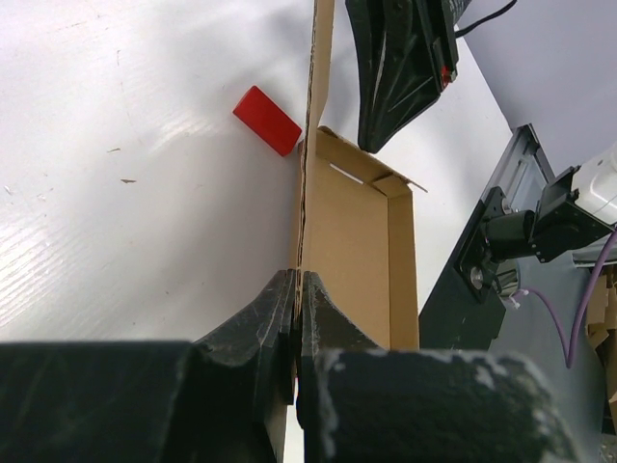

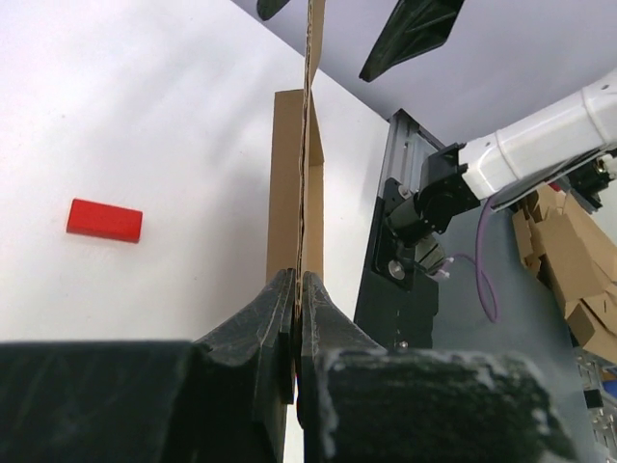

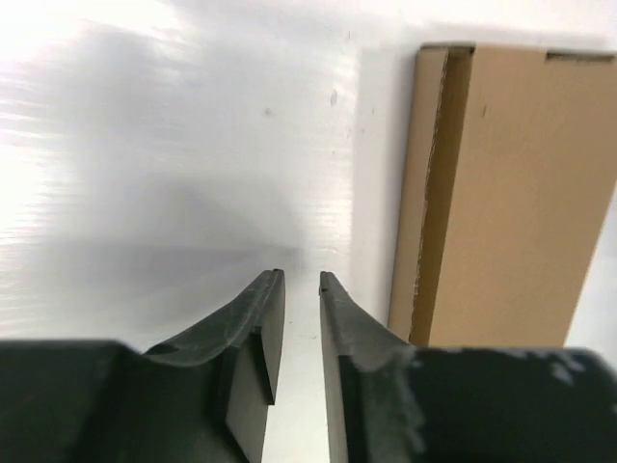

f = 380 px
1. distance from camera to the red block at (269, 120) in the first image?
about 32.3 centimetres
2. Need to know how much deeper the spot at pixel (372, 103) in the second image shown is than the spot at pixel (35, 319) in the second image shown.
about 46.8 centimetres
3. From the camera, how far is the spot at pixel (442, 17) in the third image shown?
about 16.2 centimetres
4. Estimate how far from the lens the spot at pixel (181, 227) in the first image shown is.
about 27.1 centimetres
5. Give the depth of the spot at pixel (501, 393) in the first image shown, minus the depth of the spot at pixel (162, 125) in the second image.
-40.3 centimetres
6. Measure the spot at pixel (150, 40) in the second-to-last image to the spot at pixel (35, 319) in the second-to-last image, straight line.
about 37.5 centimetres
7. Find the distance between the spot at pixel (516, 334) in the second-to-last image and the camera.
about 63.2 centimetres
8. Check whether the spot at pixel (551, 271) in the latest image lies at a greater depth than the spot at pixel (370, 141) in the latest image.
yes
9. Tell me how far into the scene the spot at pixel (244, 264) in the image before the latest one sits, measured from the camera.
about 40.8 centimetres
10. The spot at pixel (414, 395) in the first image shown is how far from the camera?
about 3.1 centimetres
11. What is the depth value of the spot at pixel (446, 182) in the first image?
about 50.7 centimetres
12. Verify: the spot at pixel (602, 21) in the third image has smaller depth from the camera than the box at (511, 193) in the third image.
no
